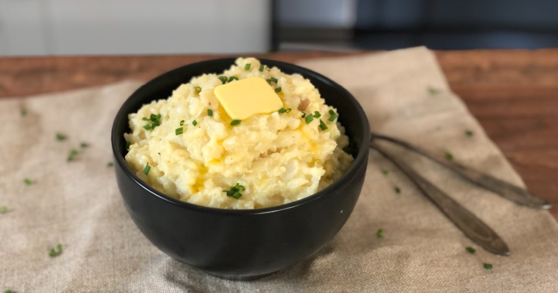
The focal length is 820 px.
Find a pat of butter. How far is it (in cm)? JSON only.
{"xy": [248, 97], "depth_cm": 43.8}
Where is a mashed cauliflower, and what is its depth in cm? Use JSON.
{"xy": [238, 147], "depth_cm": 42.3}
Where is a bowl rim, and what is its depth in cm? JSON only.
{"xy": [244, 211], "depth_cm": 40.9}
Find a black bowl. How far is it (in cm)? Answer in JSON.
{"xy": [242, 227], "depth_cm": 41.5}
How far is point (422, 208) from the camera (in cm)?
54.4
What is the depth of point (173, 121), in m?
0.452
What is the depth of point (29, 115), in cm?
62.5
